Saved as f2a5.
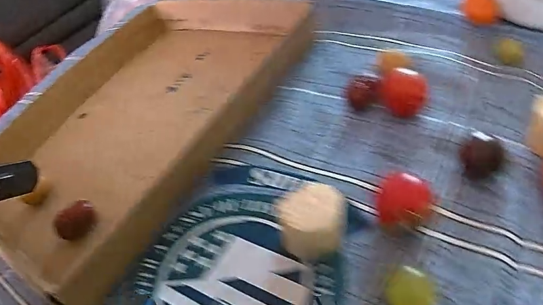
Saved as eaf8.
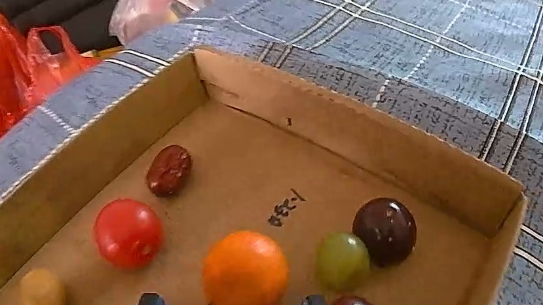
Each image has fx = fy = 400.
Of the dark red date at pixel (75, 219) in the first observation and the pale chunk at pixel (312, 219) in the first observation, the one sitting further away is the dark red date.
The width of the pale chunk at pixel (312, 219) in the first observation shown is 1.2 inches.
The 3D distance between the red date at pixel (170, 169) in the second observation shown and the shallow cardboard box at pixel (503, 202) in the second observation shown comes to 6.4 inches.
